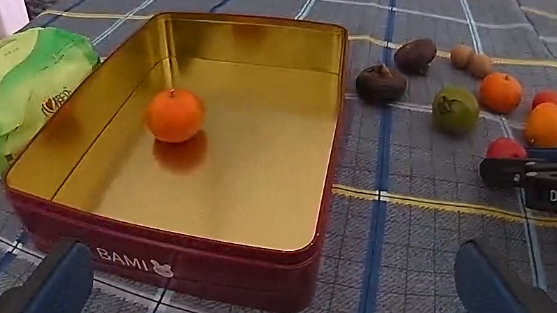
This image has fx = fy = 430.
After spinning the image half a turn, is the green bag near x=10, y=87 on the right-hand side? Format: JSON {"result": "yes"}
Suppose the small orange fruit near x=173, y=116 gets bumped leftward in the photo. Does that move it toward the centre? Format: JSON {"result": "no"}
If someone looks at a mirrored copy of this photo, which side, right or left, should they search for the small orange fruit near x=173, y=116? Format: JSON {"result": "right"}
